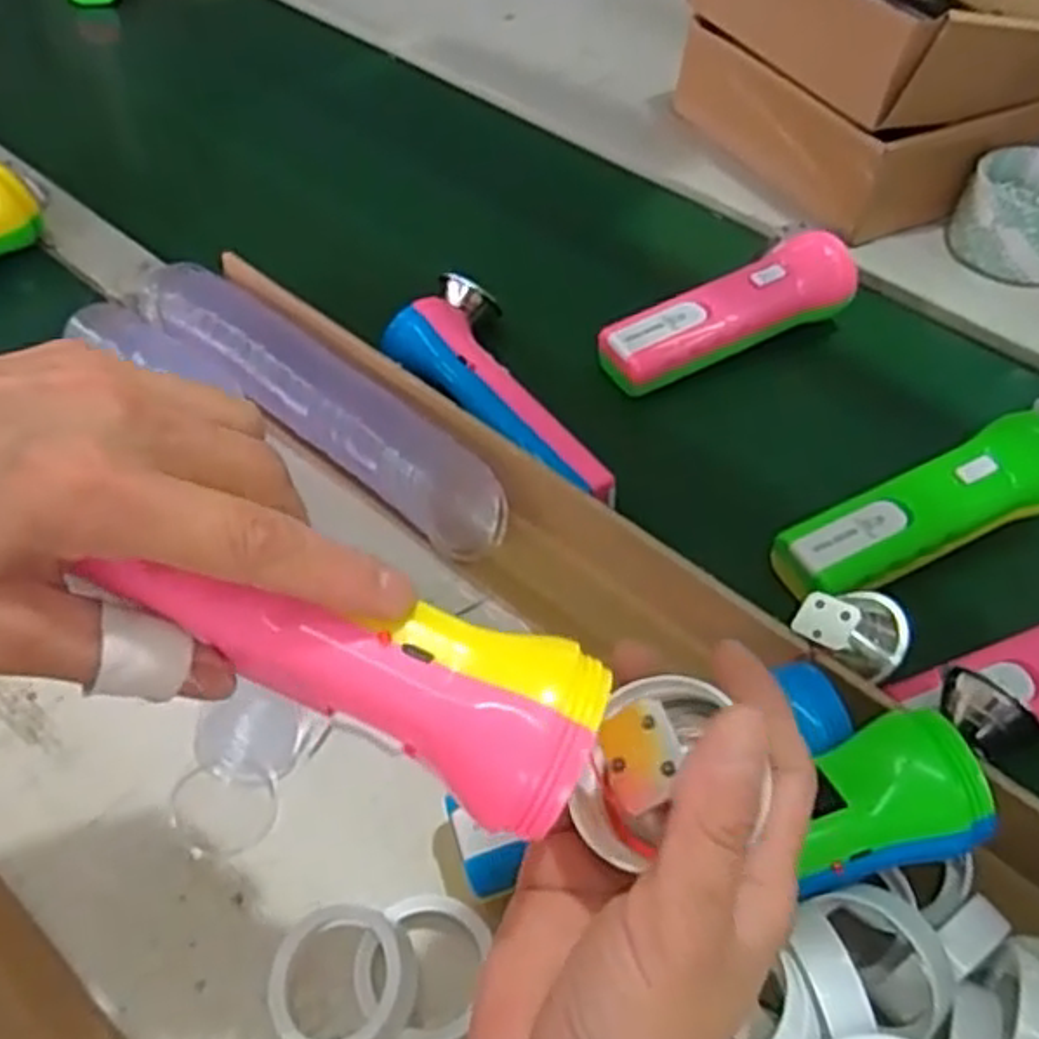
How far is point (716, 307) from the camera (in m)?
0.573
